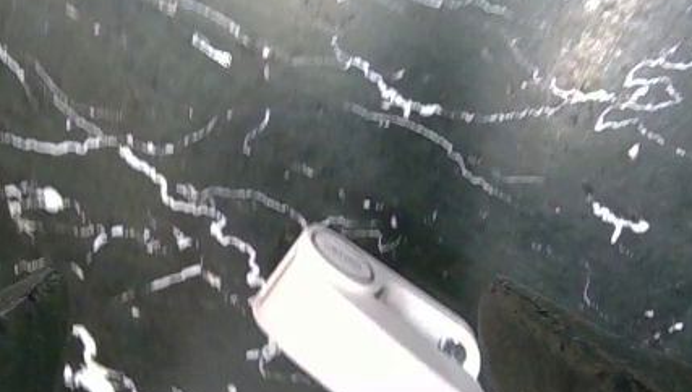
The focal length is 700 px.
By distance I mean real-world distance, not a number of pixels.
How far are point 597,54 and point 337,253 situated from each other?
0.084 m

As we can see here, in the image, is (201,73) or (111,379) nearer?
(201,73)

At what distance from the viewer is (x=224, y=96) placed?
19.5 cm

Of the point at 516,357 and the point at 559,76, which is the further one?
the point at 559,76

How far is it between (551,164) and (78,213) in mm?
138

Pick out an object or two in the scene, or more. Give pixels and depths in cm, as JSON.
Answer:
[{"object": "small white rounded block", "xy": [371, 344], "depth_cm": 17.3}]

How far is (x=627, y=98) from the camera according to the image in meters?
0.189

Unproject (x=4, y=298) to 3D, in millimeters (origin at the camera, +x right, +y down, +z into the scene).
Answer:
(-60, 18, 117)

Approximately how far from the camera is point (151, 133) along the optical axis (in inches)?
7.82

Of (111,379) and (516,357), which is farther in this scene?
(111,379)

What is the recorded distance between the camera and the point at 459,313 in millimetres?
208

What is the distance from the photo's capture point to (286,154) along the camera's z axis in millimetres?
198

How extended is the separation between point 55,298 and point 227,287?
3.10 inches

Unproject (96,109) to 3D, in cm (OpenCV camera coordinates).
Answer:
(-7.3, -2.5, 19.8)

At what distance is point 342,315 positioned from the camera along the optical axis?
17.4 centimetres

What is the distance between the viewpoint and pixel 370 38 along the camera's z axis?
7.40 inches

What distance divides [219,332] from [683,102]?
0.475ft

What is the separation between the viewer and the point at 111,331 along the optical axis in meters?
0.217
